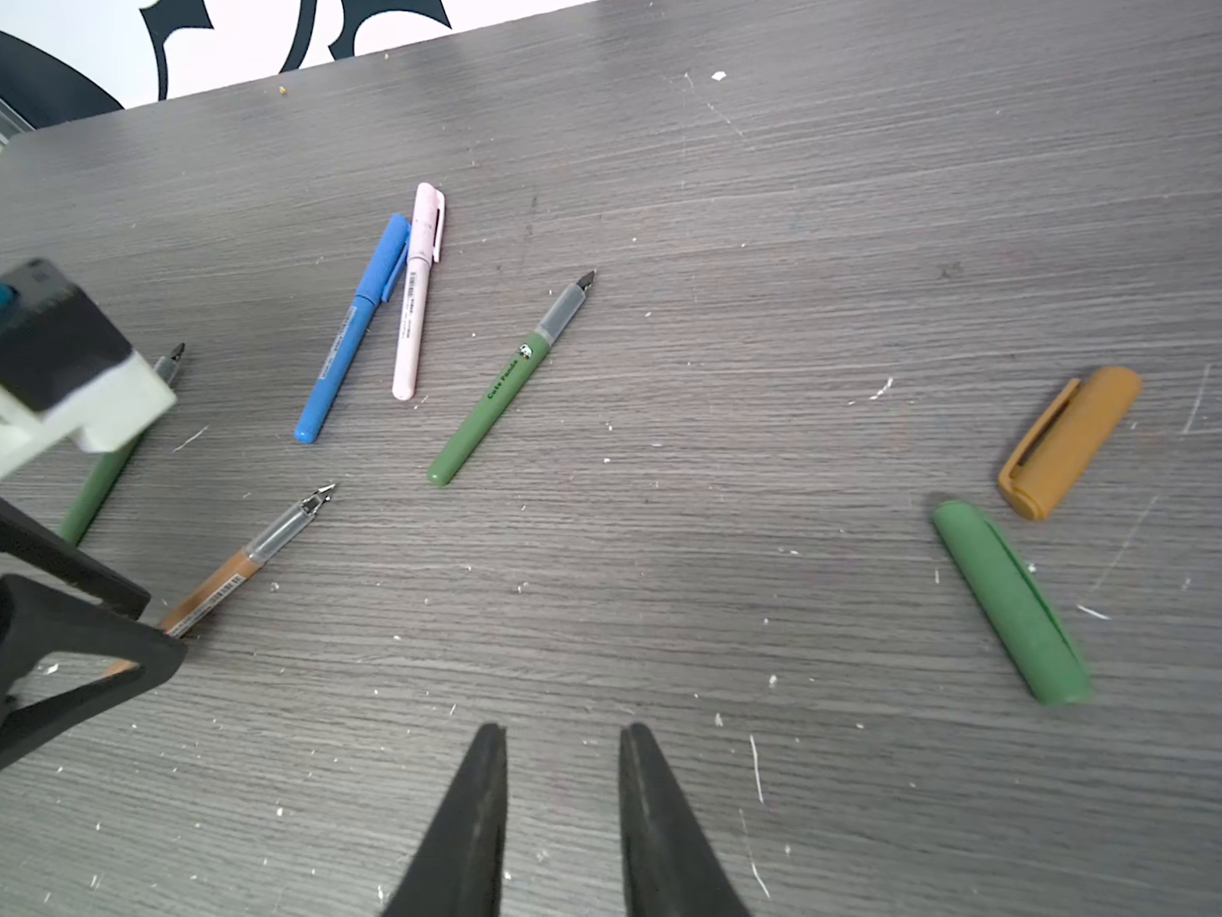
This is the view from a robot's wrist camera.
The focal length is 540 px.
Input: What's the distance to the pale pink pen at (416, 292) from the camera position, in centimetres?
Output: 29.2
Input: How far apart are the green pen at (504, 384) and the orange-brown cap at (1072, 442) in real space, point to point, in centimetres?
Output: 20.9
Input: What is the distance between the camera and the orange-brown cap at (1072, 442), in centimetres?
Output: 17.6
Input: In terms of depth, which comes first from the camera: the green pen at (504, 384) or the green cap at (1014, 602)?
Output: green cap
